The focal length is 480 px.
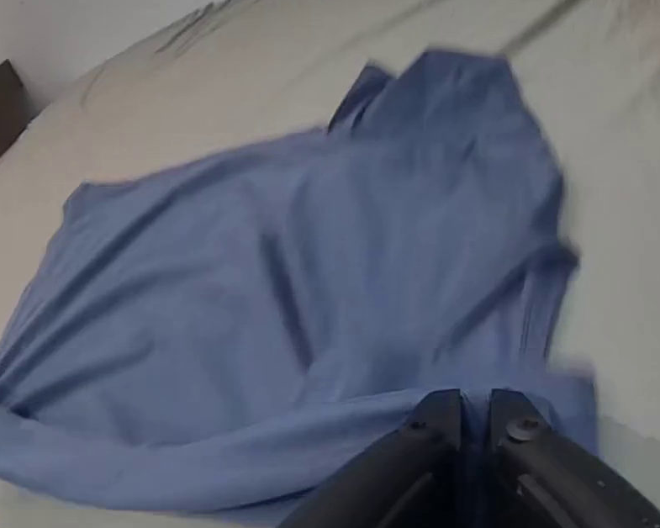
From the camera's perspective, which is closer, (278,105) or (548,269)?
(548,269)

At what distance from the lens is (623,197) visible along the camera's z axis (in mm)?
272

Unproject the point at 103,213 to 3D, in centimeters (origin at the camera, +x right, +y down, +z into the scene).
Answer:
(-31.1, -5.6, 61.6)

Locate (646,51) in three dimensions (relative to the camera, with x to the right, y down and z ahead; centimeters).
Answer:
(29.6, -20.3, 35.2)

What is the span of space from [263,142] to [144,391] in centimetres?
30.2

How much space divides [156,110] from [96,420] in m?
0.63

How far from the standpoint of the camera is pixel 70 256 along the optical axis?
0.58 meters

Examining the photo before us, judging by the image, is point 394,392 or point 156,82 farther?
point 156,82

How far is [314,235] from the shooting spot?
1.278 ft

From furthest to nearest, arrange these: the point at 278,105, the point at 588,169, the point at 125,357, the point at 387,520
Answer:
the point at 278,105 > the point at 125,357 > the point at 588,169 > the point at 387,520

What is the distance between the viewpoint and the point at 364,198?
1.274 ft

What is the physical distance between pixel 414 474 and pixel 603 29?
515 millimetres

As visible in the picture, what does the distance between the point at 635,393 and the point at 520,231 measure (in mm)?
129

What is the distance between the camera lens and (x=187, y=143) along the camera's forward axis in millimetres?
647

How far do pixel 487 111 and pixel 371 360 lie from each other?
0.24 meters

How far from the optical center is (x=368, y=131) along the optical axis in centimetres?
43.5

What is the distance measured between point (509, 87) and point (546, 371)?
27.5cm

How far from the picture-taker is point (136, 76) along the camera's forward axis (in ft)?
3.69

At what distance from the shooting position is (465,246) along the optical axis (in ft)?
1.00

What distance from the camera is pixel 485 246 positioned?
0.30 meters

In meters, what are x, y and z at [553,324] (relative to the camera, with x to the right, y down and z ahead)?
(0.123, 0.037, 0.247)

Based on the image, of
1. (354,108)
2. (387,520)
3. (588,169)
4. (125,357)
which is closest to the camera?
(387,520)

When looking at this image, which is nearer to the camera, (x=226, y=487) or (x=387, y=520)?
(x=387, y=520)
